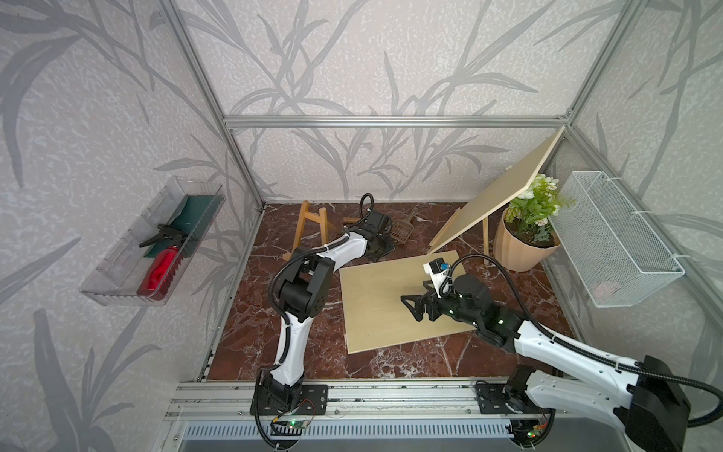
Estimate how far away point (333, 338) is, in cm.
85.7
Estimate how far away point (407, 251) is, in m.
1.065
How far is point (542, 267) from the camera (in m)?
1.033
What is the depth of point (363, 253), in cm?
74.9
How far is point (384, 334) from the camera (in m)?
0.858
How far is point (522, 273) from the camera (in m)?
0.999
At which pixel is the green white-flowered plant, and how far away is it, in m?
(534, 210), 0.840 m
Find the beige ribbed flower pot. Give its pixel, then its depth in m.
(510, 253), 0.932 m
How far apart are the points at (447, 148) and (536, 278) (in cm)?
58.1
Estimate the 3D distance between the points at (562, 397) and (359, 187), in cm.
95.0
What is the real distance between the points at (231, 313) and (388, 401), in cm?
56.4
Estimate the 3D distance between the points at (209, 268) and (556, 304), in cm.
116.6
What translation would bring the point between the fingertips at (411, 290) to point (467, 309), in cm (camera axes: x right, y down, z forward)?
10.6, 0.5, -16.2
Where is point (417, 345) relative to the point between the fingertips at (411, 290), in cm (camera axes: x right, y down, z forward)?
2.5, 18.7, 7.4
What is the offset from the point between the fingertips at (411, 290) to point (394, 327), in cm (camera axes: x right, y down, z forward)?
-4.2, 15.1, 12.9
